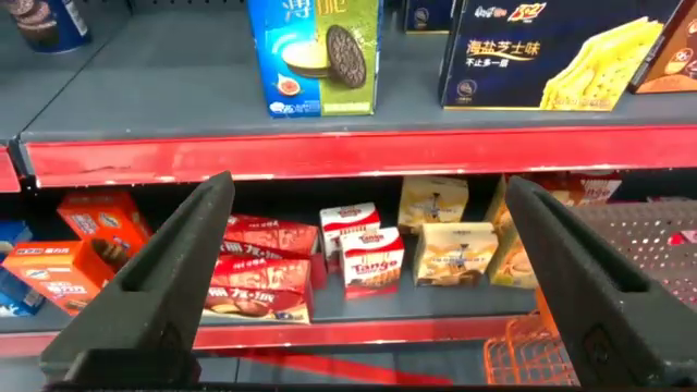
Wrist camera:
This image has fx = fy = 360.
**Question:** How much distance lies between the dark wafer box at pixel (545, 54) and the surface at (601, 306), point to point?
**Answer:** approx. 22.9 cm

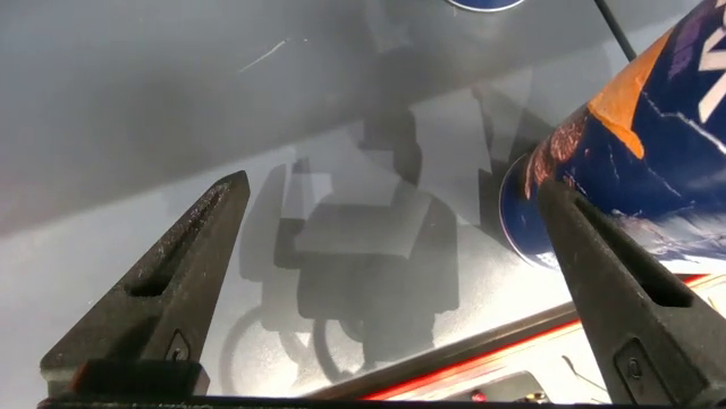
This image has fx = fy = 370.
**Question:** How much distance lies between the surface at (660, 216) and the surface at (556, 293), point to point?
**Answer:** approx. 9.8 cm

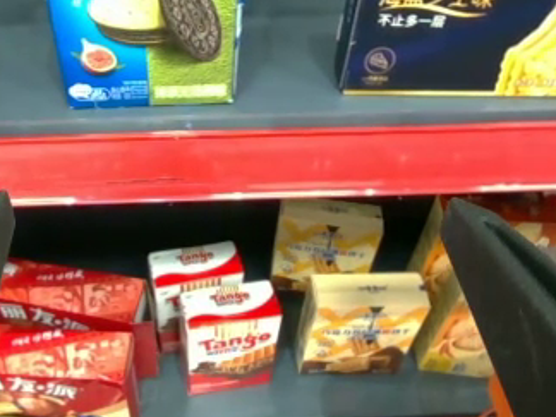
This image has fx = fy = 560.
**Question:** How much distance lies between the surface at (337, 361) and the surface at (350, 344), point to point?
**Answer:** approx. 2.7 cm

